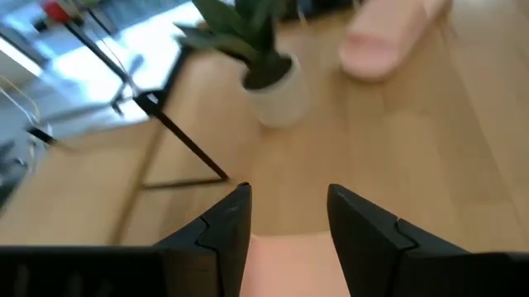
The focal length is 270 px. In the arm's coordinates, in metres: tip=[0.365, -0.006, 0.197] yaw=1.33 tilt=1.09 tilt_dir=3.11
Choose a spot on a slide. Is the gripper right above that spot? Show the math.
Slide: at (289, 264)
Spot straight below the gripper: below the image
Gap right in the image ≈ -0.064 m
Gap up in the image ≈ 0.039 m
Image right, in the arm's axes = (cos(yaw), sin(yaw)) = (cos(1.33), sin(1.33)) = (0.238, 0.971)
Image up, in the arm's axes = (-sin(yaw), cos(yaw)) = (-0.971, 0.238)
Move = gap right × image right + gap up × image up = -0.064 × (0.238, 0.971) + 0.039 × (-0.971, 0.238) = (-0.053, -0.053) m
New position = tip + move = (0.365, -0.006) + (-0.053, -0.053) = (0.312, -0.059) m
Distance to move = √((-0.053)² + (-0.053)²) = 0.075 m
Lined up (within 0.02 m)? 0.075 ≥ 0.02, so no
